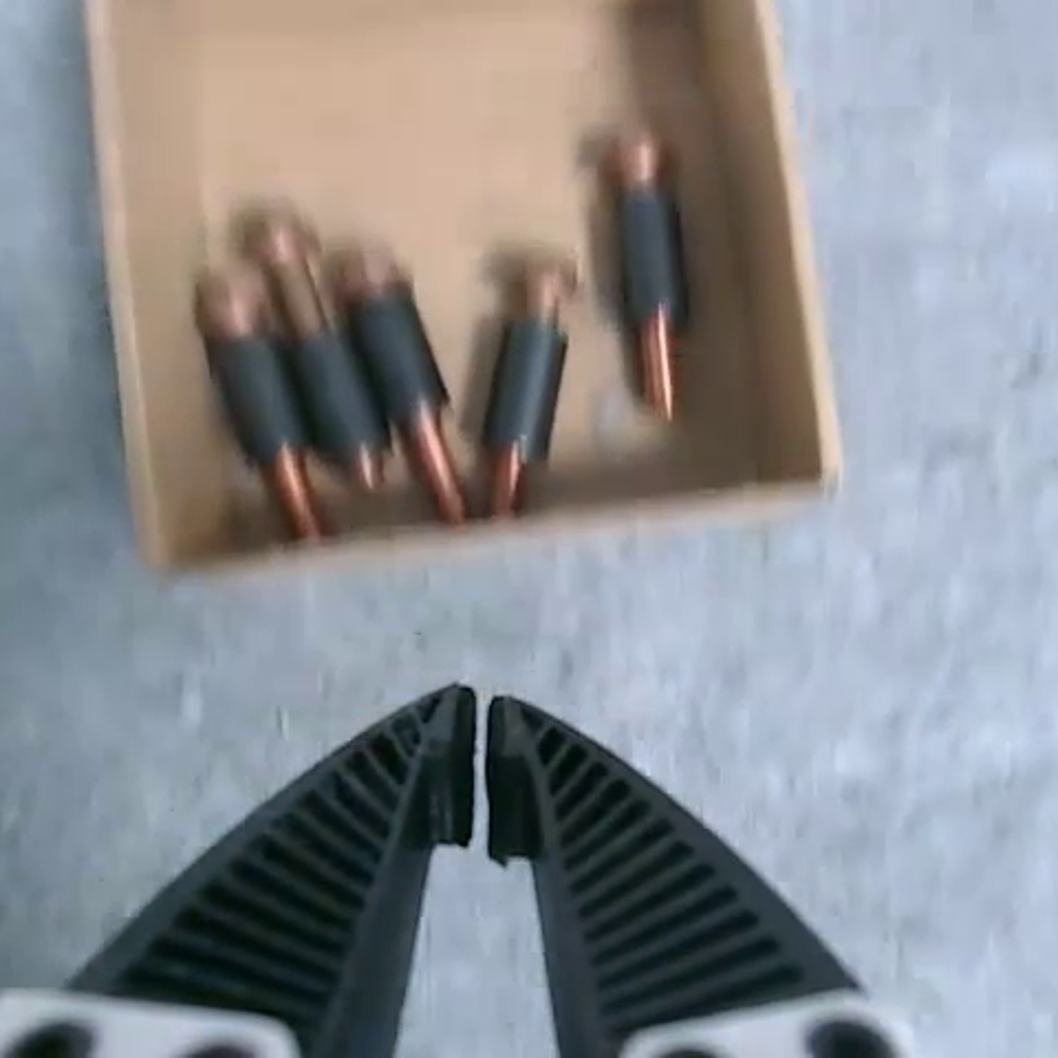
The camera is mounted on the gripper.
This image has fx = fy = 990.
How far is the smooth dark tubular sleeve at (530, 369) from the dark metal sleeve at (250, 375)? Report lengths in m. Roughly is fine. Answer in a sentence.
Answer:
The distance of the smooth dark tubular sleeve at (530, 369) from the dark metal sleeve at (250, 375) is about 0.07 m.
Please check if the smooth dark tubular sleeve at (530, 369)'s width goes beyond 0.007 m.
Answer:
yes
What's the overall length of the smooth dark tubular sleeve at (530, 369)? Report lengths in m. Roughly is fine. Answer in a sentence.
Answer:
The physical length of the smooth dark tubular sleeve at (530, 369) comes to roughly 0.03 m.
Actual length of the dark metal sleeve at (250, 375), please. Report lengths in m. Roughly is fine. Answer in a sentence.
Answer:
The longest side of the dark metal sleeve at (250, 375) is approximately 0.03 m.
